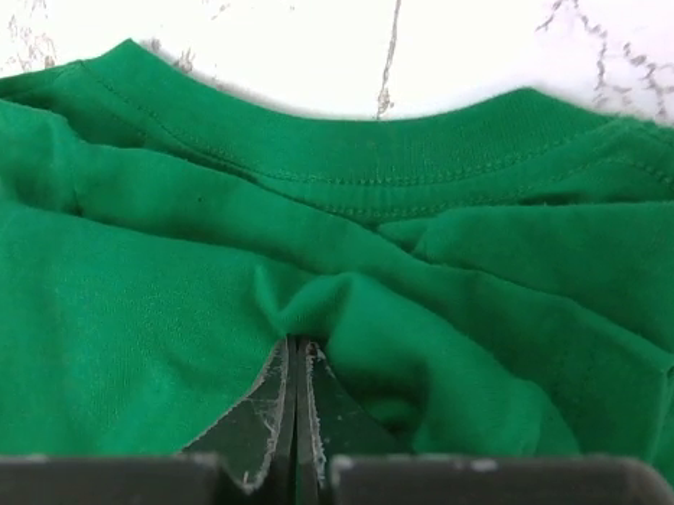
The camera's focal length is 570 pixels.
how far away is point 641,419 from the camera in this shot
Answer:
11.6 cm, roughly.
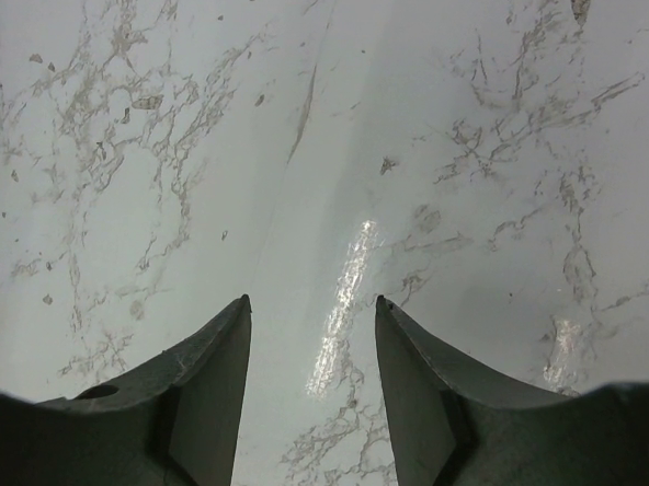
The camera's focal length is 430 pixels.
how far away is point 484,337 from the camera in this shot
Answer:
19.0 cm, roughly.
